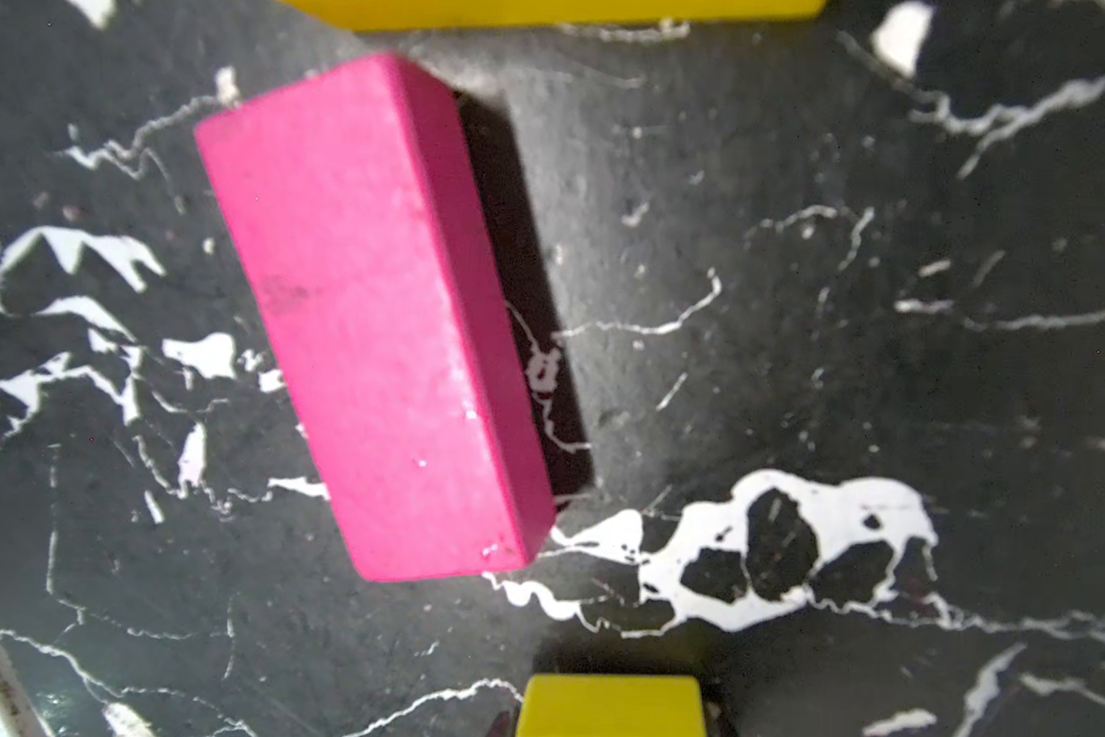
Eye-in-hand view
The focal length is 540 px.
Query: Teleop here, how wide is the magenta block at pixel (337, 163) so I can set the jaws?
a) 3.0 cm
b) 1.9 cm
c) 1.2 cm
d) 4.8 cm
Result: a
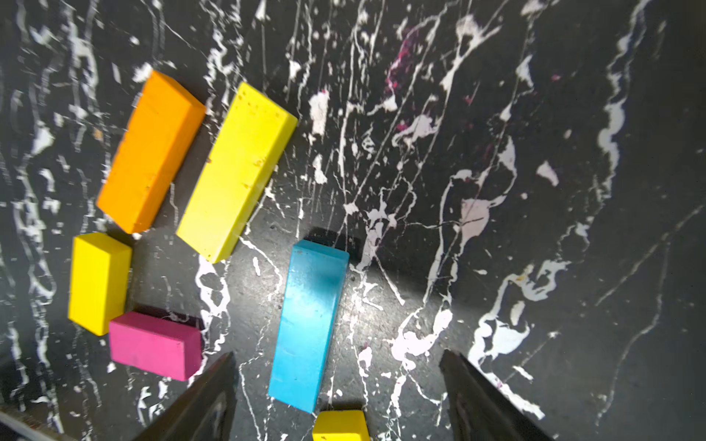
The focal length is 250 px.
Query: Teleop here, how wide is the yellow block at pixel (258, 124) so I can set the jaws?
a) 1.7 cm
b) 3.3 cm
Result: b
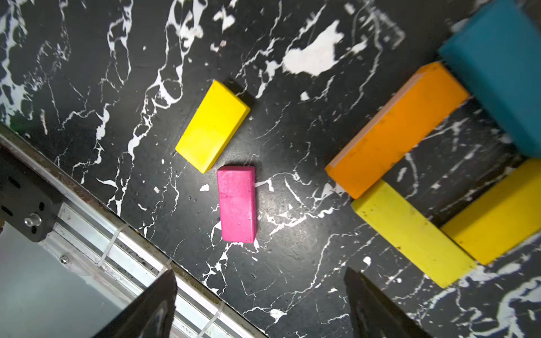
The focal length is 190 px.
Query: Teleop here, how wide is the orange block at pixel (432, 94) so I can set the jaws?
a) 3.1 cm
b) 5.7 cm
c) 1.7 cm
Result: a
